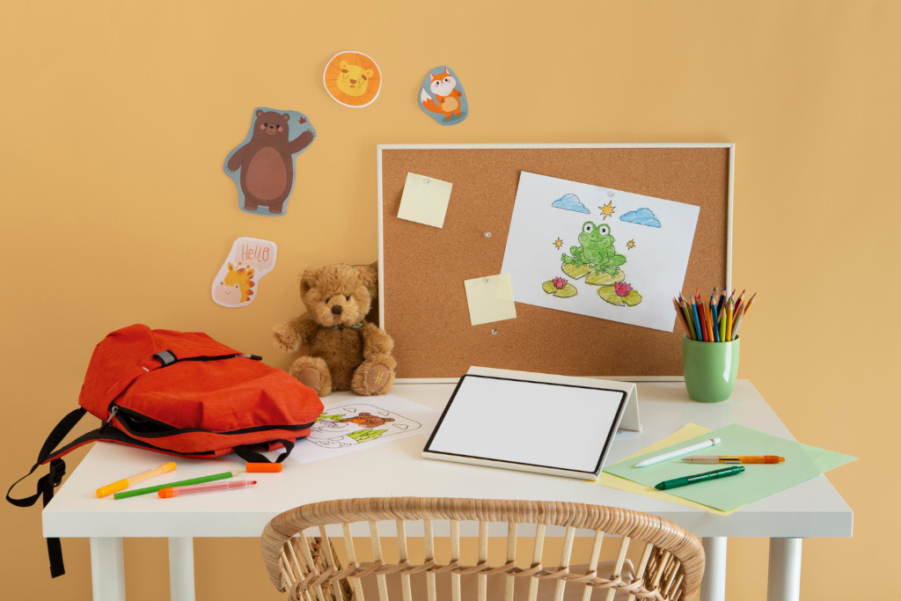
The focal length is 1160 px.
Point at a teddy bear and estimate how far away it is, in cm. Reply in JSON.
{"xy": [339, 333], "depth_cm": 188.2}
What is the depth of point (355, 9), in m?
1.853
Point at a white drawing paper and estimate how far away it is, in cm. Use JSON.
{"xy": [598, 251], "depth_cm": 189.6}
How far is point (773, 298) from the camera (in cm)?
192.8
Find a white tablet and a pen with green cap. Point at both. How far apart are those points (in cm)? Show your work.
White tablet: pixel (527, 426), depth ≈ 162.2 cm
Pen with green cap: pixel (175, 484), depth ≈ 149.8 cm
Difference in the image plane ≈ 46.8 cm
Depth difference = 162.2 − 149.8 = 12.4 cm
Total distance = √(difference in the image plane² + depth difference²) = √(46.8² + 12.4²) = 48.4 cm
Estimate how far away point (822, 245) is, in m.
1.908
